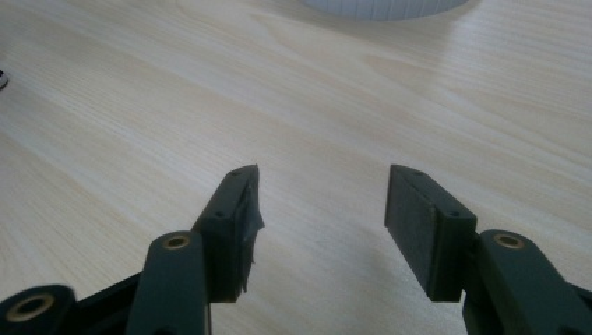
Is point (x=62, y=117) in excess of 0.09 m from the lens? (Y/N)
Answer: Y
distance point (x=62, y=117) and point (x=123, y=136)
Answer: 0.044 m
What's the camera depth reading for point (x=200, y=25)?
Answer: 0.207 m
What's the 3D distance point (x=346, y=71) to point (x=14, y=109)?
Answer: 0.197 m
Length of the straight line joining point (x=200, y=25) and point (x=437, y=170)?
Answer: 0.177 m
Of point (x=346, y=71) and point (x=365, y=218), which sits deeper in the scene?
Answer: point (x=346, y=71)
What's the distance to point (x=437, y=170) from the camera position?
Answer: 0.138 m
